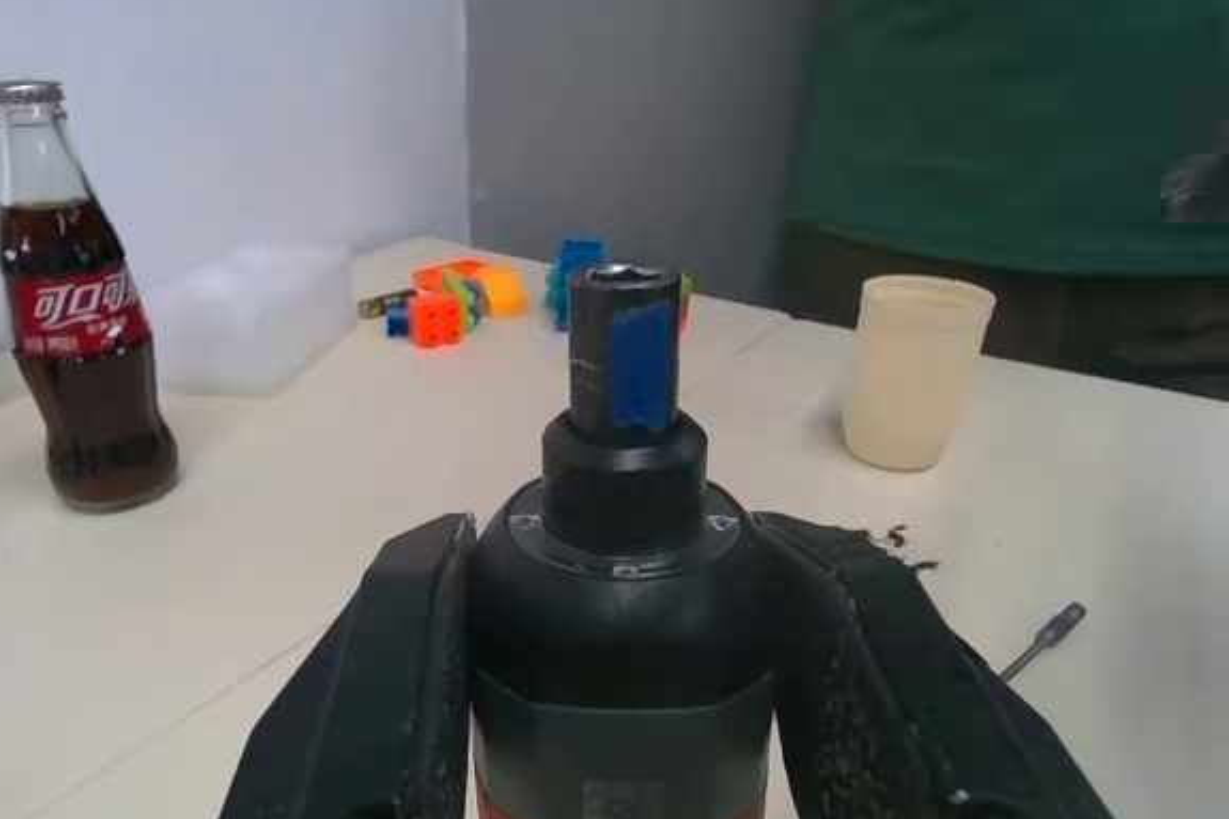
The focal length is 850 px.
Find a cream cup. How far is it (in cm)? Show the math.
Pixel: (911, 366)
Opposite edges: (893, 469), (932, 276)
Size in pixels = sqrt((932 - 893)^2 + (469 - 276)^2) = 197 px
Physical size: about 10.0 cm
Depth = focal length * physical size / size in pixels = 850 * 10.0 / 197 = 43.1 cm
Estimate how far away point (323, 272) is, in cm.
57.8
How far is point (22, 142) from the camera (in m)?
0.346
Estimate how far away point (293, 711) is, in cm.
6.6
